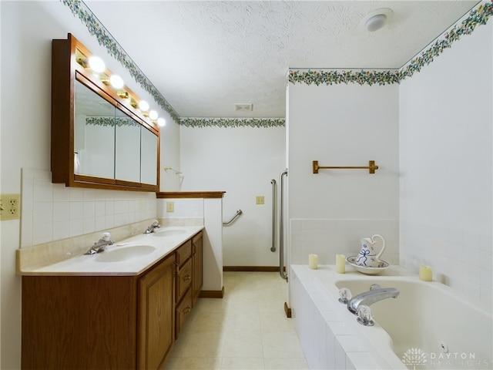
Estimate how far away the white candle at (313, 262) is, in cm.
183.6
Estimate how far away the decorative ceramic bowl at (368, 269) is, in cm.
169.7
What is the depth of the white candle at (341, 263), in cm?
175.5
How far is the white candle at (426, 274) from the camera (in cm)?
156.4
